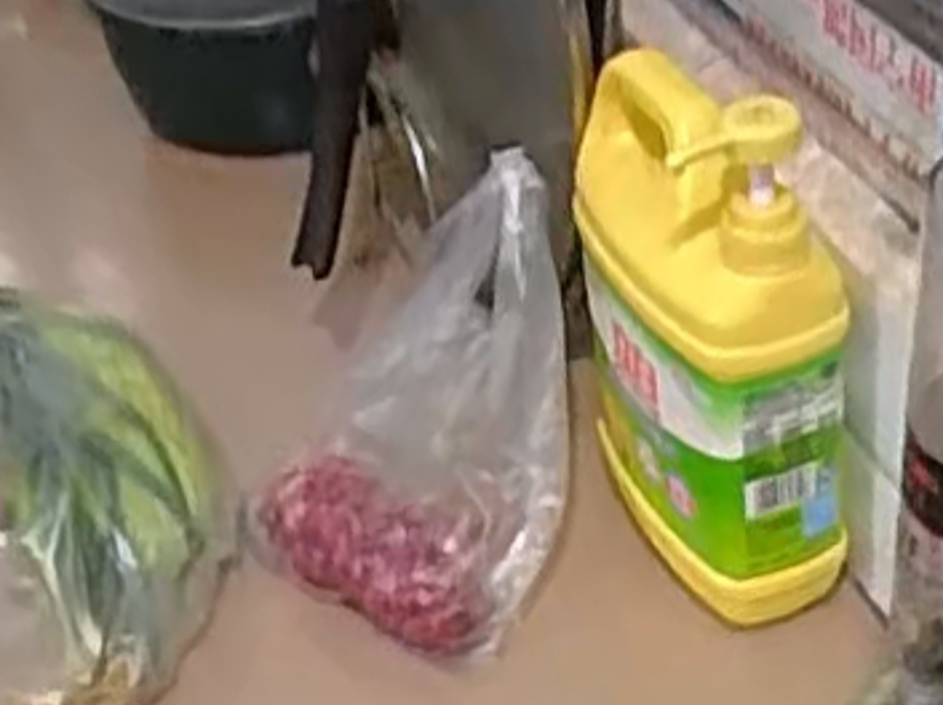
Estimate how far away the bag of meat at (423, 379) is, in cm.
75.9
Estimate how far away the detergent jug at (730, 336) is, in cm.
70.4
